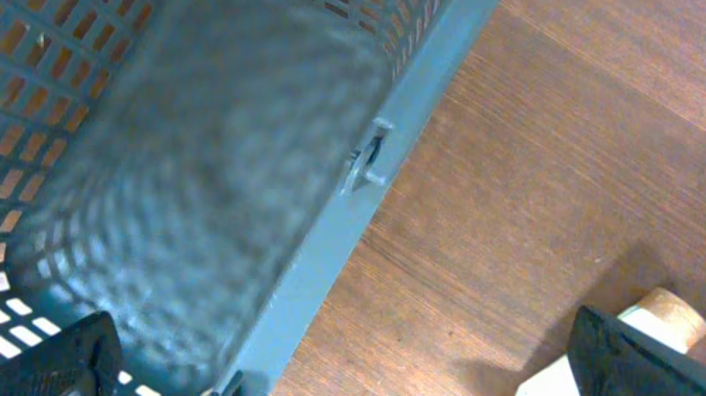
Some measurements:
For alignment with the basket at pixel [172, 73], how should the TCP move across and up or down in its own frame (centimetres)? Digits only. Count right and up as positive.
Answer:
[-16.5, -3.2]
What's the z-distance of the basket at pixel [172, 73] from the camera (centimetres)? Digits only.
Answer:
42.5
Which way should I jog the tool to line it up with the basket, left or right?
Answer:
left
